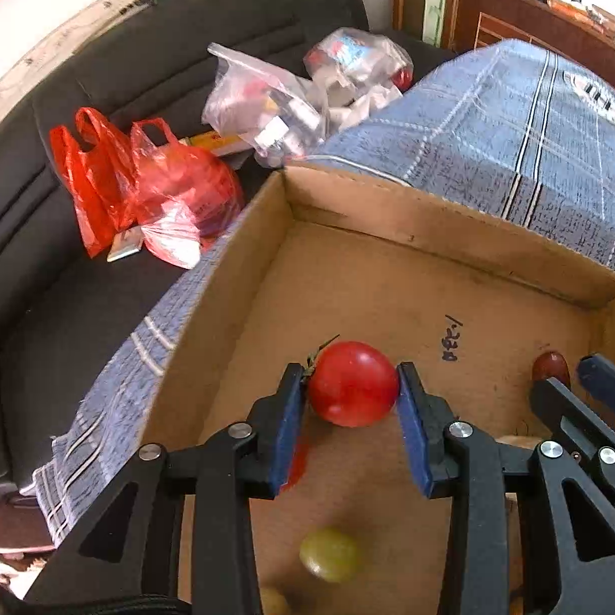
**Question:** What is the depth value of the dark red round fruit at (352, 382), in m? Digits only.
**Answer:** 0.103

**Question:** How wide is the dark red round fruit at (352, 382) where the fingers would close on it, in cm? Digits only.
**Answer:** 3.1

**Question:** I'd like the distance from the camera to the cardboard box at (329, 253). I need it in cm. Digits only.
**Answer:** 16.1

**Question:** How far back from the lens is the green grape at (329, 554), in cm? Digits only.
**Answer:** 8.6

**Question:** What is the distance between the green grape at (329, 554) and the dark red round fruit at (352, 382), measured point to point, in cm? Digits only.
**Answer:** 7.1

